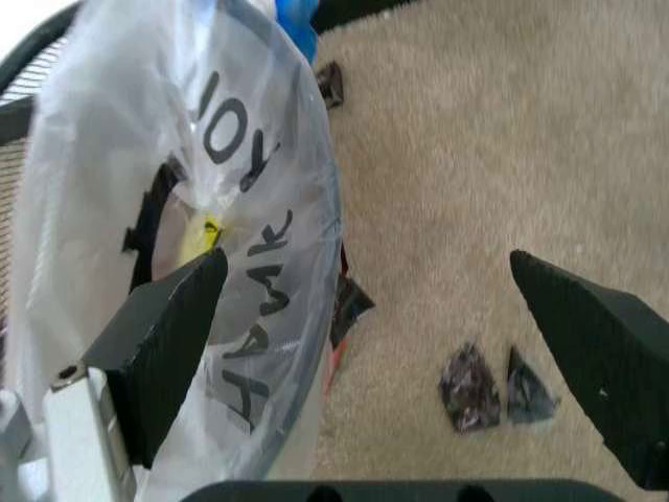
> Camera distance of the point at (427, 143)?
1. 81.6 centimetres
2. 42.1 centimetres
2
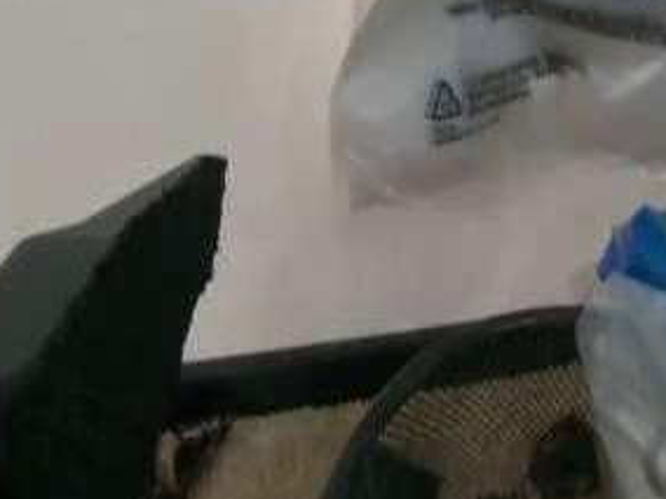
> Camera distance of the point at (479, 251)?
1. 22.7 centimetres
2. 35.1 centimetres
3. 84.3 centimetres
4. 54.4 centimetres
4
